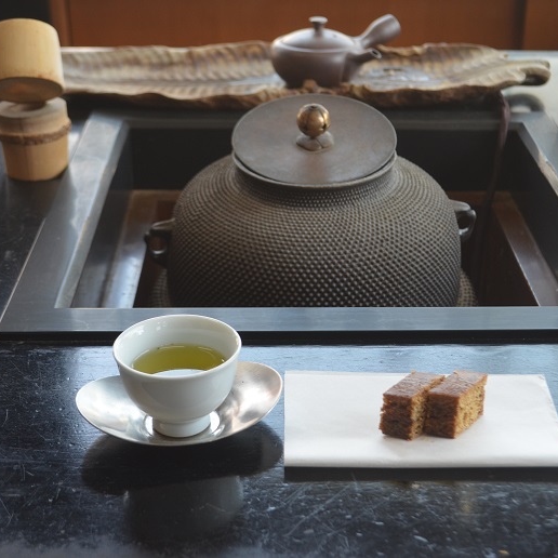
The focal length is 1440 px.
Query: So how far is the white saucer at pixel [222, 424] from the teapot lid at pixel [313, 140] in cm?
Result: 31.0
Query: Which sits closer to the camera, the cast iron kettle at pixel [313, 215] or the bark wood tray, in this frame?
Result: cast iron kettle
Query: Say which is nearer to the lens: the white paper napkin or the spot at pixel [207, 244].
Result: white paper napkin
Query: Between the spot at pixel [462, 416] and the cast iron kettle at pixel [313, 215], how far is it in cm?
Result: 26.0
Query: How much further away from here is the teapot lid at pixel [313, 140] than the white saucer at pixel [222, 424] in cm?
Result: 23.4
